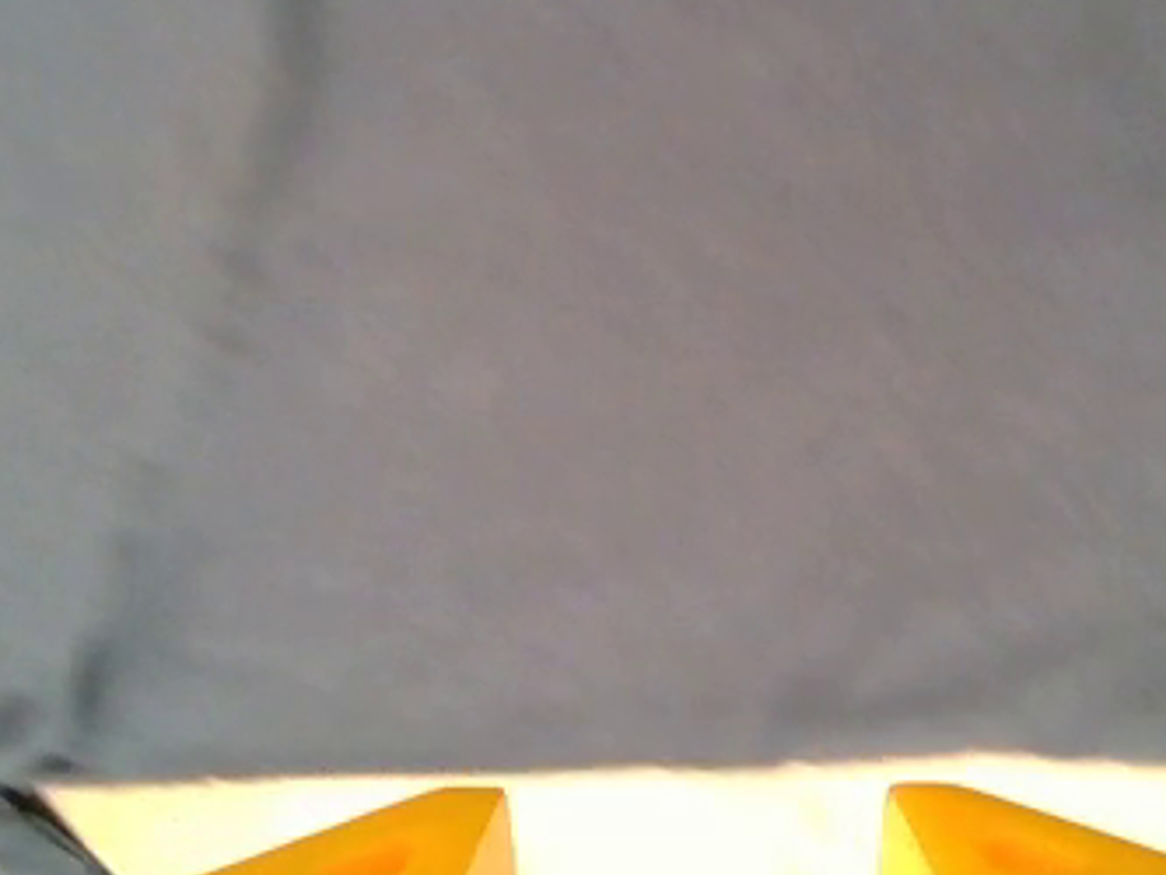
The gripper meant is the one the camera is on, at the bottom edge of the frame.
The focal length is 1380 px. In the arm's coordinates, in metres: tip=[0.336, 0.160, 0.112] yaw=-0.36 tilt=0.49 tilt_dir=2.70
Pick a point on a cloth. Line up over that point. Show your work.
Cloth: pixel (425, 131)
Spot straight below the gripper: (1044, 349)
Gap right in the image ≈ -0.090 m
Gap up in the image ≈ 0.017 m
Image right, in the arm's axes = (cos(yaw), sin(yaw)) = (cos(-0.36), sin(-0.36)) = (0.936, -0.352)
Image up, in the arm's axes = (-sin(yaw), cos(yaw)) = (0.352, 0.936)
Move = gap right × image right + gap up × image up = -0.090 × (0.936, -0.352) + 0.017 × (0.352, 0.936) = (-0.078, 0.048) m
New position = tip + move = (0.336, 0.160) + (-0.078, 0.048) = (0.258, 0.208) m
Length of the move = √((-0.078)² + 0.048²) = 0.092 m
Already lined up (within 0.02 m)? 0.092 ≥ 0.02, so no
